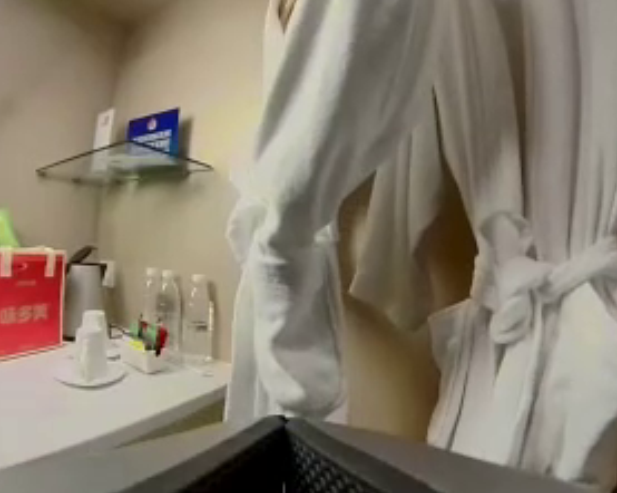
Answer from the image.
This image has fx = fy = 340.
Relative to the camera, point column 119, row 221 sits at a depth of 103.2 cm.
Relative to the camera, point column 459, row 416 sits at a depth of 32.7 cm.
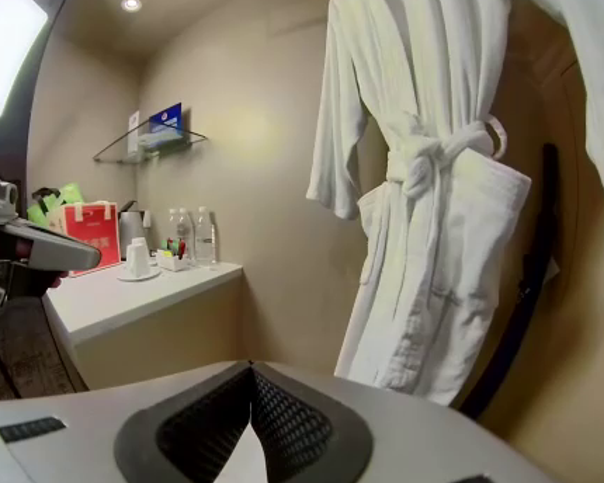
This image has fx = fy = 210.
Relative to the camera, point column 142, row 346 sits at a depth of 36.7 cm.
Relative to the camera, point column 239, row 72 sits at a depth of 64.9 cm.
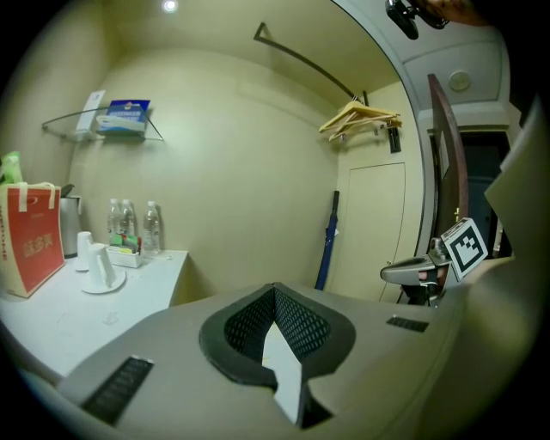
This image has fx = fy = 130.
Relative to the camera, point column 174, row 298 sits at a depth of 25.9 cm.
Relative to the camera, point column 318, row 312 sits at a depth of 6.0 cm.
